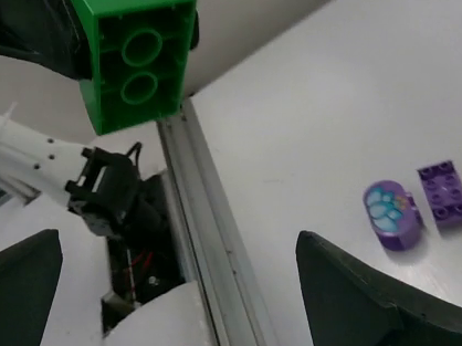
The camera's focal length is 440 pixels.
- A vertical partition drawn in the image halfway between the green lego at [136, 11] and the purple brick at [443, 188] splits the picture in two. Which part holds the green lego at [136, 11]: right or left?
A. left B. right
- A
- If the green lego at [136, 11] is handed over to where the purple brick at [443, 188] sits, which way does it travel in the image, right or left?
A. right B. left
- A
- If this scene were split into depth-ordered layers for compositing, would the layer for the purple brick at [443, 188] sit above the layer for the green lego at [136, 11]?
A. no B. yes
- A
- In the OpenGL convention, where the camera looks down the negative z axis, which object has the more negative z value, the green lego at [136, 11] or the purple brick at [443, 188]?
A. the green lego B. the purple brick
- B
